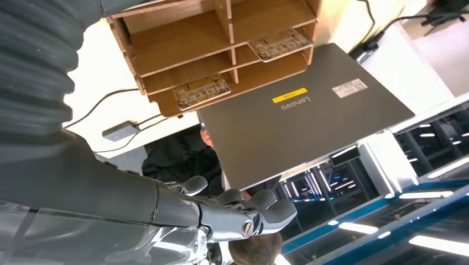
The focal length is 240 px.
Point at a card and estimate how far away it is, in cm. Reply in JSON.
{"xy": [194, 93], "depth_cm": 23.8}
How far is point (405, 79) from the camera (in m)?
0.58
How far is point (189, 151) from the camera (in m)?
0.93
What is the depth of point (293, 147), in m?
0.40
